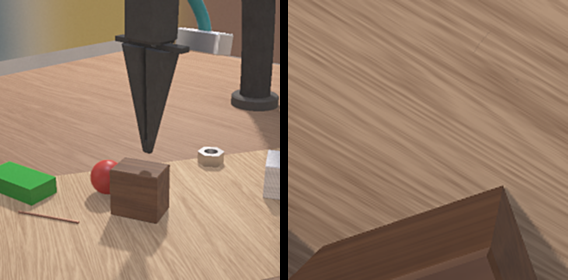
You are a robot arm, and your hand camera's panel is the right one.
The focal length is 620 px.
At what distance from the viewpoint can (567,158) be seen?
0.573 feet

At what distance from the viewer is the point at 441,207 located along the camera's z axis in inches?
7.06

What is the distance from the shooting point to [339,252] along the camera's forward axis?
0.17 m

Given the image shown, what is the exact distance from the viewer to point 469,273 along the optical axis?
0.410 feet

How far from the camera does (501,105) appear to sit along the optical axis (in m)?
0.17

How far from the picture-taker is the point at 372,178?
185 mm
